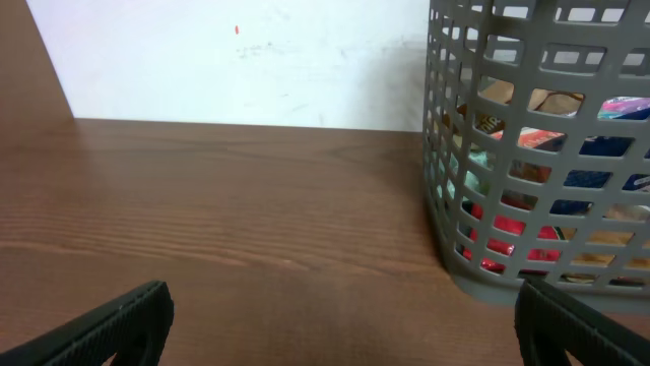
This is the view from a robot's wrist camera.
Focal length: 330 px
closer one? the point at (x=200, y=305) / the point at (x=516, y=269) point at (x=516, y=269)
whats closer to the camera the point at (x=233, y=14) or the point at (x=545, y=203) point at (x=545, y=203)
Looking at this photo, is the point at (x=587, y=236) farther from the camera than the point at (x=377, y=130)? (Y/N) N.
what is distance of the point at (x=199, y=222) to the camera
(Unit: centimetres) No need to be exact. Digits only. 39
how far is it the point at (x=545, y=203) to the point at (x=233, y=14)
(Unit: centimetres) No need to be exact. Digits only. 52
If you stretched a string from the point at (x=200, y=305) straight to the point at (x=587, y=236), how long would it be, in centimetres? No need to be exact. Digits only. 30
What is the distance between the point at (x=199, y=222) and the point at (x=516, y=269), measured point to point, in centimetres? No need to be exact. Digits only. 32
